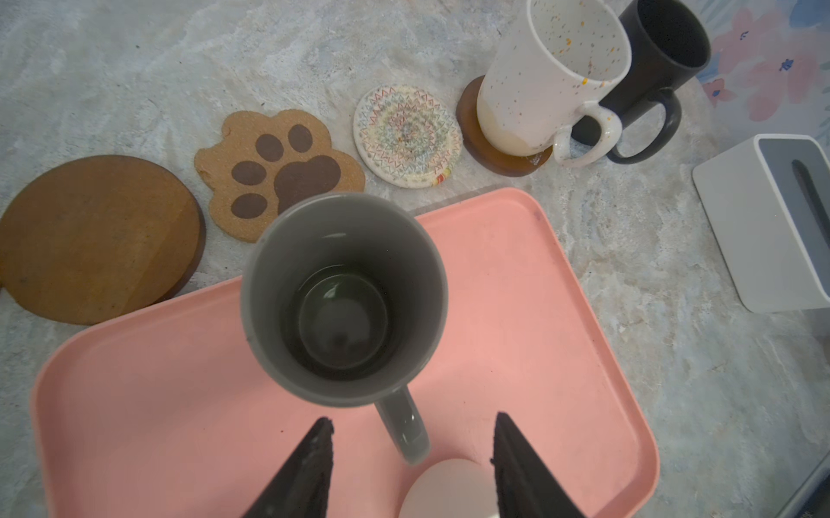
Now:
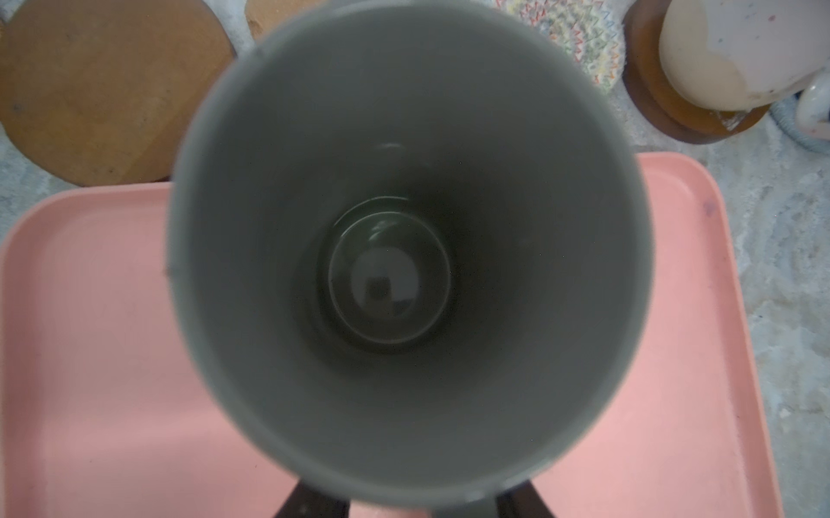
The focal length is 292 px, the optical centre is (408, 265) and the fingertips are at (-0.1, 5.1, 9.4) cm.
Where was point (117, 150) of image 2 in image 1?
[115, 289]
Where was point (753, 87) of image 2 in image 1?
[531, 144]
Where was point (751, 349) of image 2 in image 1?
[587, 296]
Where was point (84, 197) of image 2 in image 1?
[98, 330]
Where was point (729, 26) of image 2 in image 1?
[504, 117]
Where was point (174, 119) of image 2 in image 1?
[157, 255]
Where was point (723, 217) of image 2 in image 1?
[546, 219]
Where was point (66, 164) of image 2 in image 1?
[74, 311]
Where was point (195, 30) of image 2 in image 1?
[160, 187]
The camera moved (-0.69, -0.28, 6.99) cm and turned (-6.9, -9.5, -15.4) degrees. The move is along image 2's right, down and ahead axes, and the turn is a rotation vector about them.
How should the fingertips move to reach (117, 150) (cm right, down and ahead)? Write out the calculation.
Same point in image 1: (115, 289)
Lens distortion: small
Without the rotation = (115, 289) rotated by (6.9, 9.5, 15.4) degrees = (204, 190)
Shift in x = 204 - 117 = 87 px
Pixels from centre = 204 - 408 = -204 px
Depth = (focal length * move right - pixels from centre * move ahead) / shift = (292 * (-0.69) - (-204) * 6.99) / 87 = (-201.48 - (-1425.96)) / 87 = 1224.48 / 87 = 14.1 cm
Right of the camera ≈ -14.1 cm
Down from the camera ≈ -5.2 cm
From the fingertips = (right, down, depth) - fingertips = (-14.1, -5.2, 14.1) - (-0.1, 5.1, 9.4) = (-14.0, -10.3, 4.7) cm
Would closing now pinch that exact spot? no
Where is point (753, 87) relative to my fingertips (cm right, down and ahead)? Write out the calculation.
Same point in image 1: (531, 144)
Lens distortion: small
Without the rotation = (531, 144) rotated by (6.9, 9.5, 15.4) degrees = (641, 137)
Shift in x = 641 - 753 = -112 px
Pixels from centre = 641 - 408 = 233 px
Depth = (focal length * move right - pixels from centre * move ahead) / shift = (292 * (-0.69) - 233 * 6.99) / (-112) = (-201.48 - 1628.67) / (-112) = -1830.15 / (-112) = 16.3 cm
Right of the camera ≈ 19.3 cm
Down from the camera ≈ -9.3 cm
From the fingertips = (right, down, depth) - fingertips = (19.3, -9.3, 16.3) - (-0.1, 5.1, 9.4) = (19.4, -14.4, 6.9) cm
Would closing now pinch that exact spot? no
